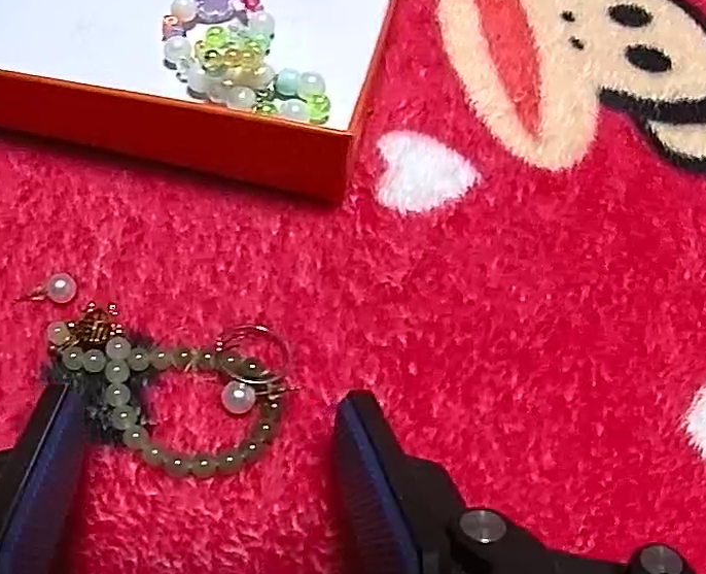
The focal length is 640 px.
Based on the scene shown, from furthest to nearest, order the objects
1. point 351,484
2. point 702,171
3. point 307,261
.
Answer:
point 702,171, point 307,261, point 351,484

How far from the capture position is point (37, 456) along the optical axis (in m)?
0.09

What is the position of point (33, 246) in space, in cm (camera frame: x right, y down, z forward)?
(-8.9, -1.0, 16.1)

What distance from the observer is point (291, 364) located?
5.98 inches

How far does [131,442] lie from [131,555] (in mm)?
26

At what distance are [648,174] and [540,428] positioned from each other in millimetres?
97

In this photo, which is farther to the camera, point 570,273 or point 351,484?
point 570,273

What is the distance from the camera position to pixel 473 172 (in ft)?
0.61

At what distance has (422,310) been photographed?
6.37 inches

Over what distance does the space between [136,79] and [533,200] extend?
0.13m

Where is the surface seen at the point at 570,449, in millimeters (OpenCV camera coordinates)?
(53, 39, 143)

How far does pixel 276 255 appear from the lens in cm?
16.7

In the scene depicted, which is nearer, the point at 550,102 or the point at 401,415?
the point at 401,415

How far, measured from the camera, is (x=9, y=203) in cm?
16.7

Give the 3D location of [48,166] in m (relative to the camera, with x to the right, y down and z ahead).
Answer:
(-0.093, -0.037, 0.176)

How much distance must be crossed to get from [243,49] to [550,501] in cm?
15.7

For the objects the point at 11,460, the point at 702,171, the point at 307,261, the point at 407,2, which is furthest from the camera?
the point at 407,2

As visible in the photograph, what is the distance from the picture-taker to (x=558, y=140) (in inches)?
7.72

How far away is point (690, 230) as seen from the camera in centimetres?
17.9

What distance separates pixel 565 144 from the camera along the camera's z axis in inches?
7.70

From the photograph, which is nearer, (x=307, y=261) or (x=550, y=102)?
(x=307, y=261)

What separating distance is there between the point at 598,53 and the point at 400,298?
0.447 ft
